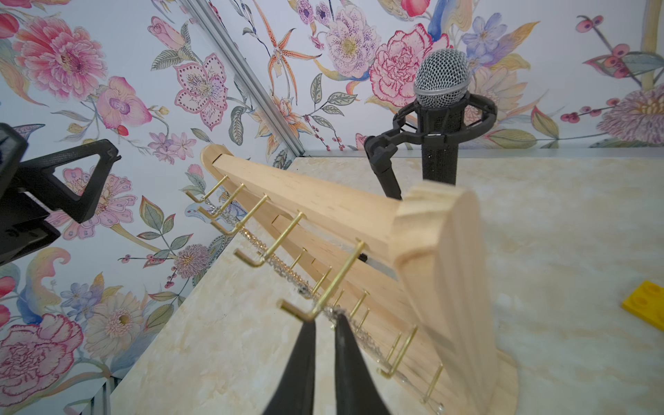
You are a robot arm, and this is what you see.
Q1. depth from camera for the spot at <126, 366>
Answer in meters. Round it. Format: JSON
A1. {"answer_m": 0.57}

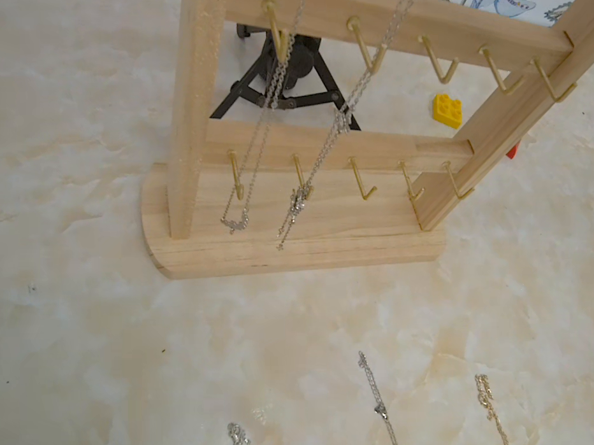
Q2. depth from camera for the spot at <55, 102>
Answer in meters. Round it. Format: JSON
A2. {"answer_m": 0.34}

